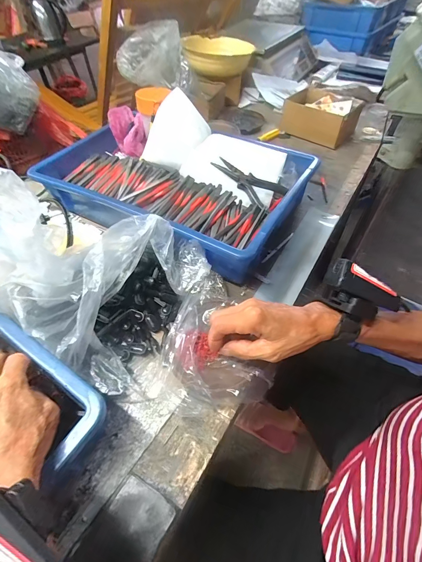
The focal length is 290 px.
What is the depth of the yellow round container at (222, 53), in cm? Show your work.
Opposite edges: (180, 45), (255, 50)
Physical size ≈ 20.0 cm
Size in pixels = √((255 - 180)² + (50 - 45)²) = 75 px
Depth = focal length · physical size / size in pixels = 290 · 20.0 / 75 = 77.3 cm
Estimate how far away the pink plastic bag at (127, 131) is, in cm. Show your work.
Opposite edges: (121, 106), (138, 158)
Physical size ≈ 11.1 cm
Size in pixels = √((138 - 121)² + (158 - 106)²) = 55 px
Depth = focal length · physical size / size in pixels = 290 · 11.1 / 55 = 58.5 cm
